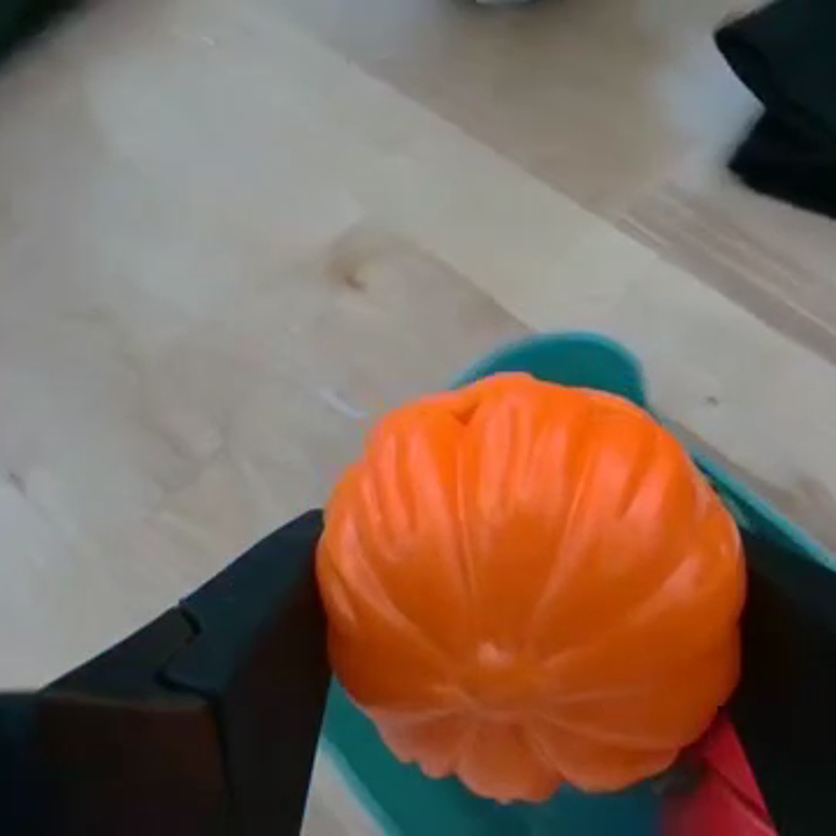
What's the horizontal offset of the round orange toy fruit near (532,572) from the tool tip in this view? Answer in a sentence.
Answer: The horizontal offset in the image from the tool tip to the round orange toy fruit near (532,572) is 3 millimeters left.
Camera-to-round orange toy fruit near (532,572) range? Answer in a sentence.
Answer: In this image, the depth of the round orange toy fruit near (532,572) is roughly 72 millimeters.
